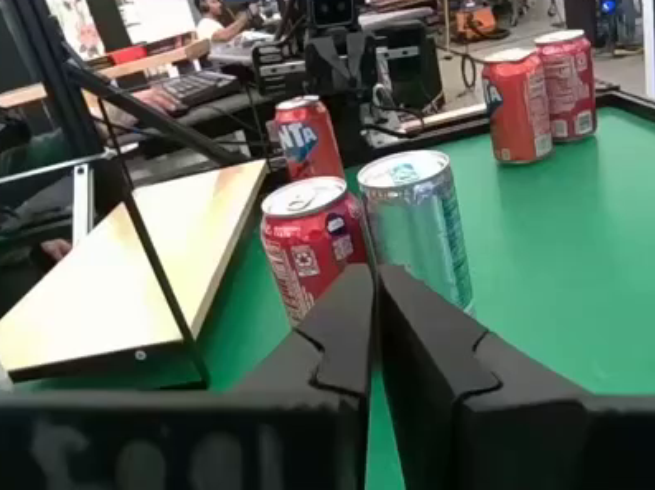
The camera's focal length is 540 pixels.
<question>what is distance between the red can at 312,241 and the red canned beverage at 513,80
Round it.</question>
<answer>The direct distance between the red can at 312,241 and the red canned beverage at 513,80 works out to 36 cm.</answer>
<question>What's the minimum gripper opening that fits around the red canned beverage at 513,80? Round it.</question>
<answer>The red canned beverage at 513,80 measures 6 cm across.</answer>
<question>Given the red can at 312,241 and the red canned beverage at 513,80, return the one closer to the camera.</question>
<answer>Between the red canned beverage at 513,80 and the red can at 312,241, the nearer to the camera turns out to be the red can.</answer>
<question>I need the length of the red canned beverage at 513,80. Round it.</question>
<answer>The estimated length of the red canned beverage at 513,80 is 12 cm.</answer>
